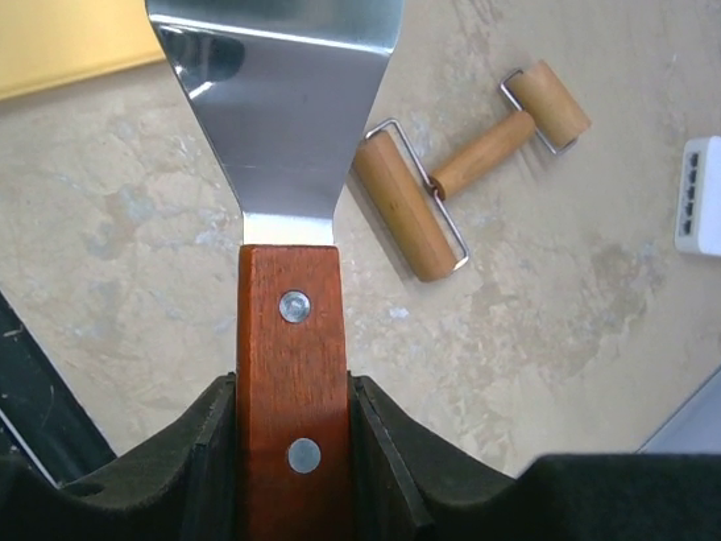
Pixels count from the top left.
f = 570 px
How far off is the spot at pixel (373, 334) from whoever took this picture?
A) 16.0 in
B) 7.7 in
A) 16.0 in
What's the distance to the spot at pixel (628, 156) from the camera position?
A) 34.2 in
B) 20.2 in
B) 20.2 in
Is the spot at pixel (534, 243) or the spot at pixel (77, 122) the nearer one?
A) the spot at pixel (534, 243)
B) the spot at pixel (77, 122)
B) the spot at pixel (77, 122)
